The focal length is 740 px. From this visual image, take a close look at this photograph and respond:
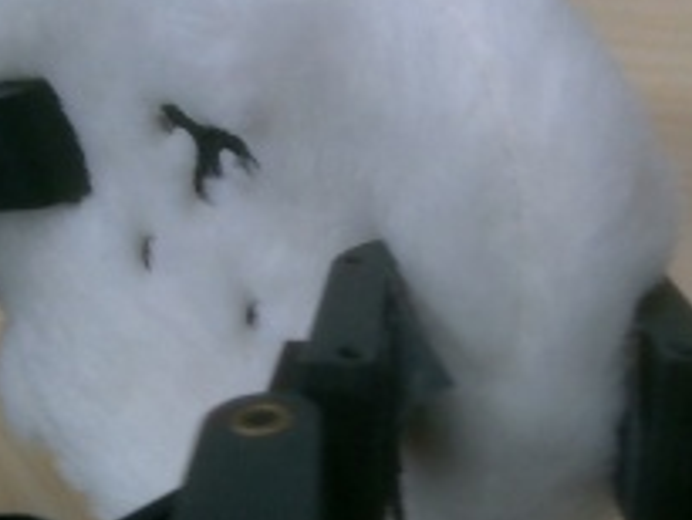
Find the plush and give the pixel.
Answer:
[349,99]

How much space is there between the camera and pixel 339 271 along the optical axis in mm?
99

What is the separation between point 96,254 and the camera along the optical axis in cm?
14.8

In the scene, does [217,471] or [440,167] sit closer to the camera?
[217,471]

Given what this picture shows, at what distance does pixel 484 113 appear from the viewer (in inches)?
3.93

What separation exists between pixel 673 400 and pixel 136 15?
0.324 feet

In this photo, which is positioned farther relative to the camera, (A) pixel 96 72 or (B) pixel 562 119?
(A) pixel 96 72

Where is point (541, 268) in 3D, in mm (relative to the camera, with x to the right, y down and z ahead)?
(27, 1, 100)

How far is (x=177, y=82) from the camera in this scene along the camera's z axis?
0.398 feet

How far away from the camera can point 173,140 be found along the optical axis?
12.9 cm

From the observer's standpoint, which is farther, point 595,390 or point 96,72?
point 96,72

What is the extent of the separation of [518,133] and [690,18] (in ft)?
0.777

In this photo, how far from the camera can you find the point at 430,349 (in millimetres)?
102

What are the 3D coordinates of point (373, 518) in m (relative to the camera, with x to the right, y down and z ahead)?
(0.003, 0.027, 0.077)

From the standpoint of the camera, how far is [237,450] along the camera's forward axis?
0.065 meters

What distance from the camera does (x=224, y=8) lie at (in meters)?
0.109
